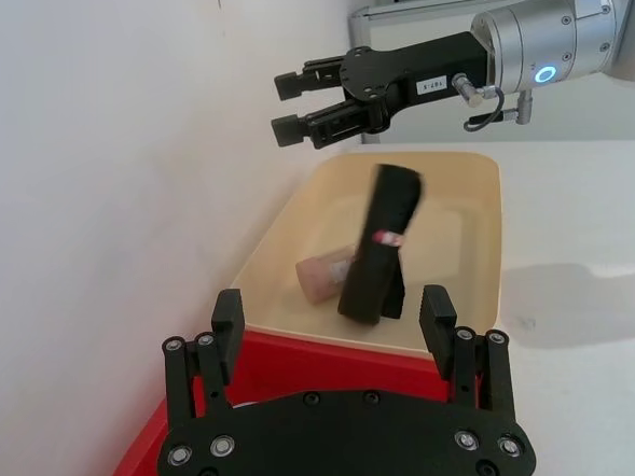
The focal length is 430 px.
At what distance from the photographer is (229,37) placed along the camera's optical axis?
1.505ft

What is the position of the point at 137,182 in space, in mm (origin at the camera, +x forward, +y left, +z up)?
(341, 145, 45)

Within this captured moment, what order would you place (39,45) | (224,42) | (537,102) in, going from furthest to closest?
(537,102), (224,42), (39,45)

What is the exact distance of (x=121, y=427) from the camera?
1.085ft

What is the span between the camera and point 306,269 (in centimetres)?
49.2

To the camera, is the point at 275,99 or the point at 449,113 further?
the point at 449,113

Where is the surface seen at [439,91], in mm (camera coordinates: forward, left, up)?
(283, -81, 98)

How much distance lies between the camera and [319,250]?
0.573m

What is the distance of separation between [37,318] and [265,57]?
40.3 centimetres

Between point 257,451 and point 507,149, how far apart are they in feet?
2.351

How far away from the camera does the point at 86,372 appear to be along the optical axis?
29.9 centimetres

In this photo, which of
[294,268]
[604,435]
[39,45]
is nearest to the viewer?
[39,45]

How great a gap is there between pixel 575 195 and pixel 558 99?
1.112 feet

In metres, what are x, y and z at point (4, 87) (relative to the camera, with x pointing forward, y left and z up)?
(0.242, 0.178, 0.086)

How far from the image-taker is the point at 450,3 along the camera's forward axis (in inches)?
29.54

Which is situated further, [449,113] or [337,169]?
[449,113]

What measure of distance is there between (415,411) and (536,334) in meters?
0.341

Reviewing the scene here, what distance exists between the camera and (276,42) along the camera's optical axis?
0.560m

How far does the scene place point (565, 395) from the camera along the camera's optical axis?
340 millimetres

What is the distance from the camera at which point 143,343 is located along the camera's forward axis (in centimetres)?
35.3

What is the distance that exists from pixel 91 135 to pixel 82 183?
0.035 m

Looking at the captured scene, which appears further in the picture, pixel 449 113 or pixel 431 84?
pixel 449 113
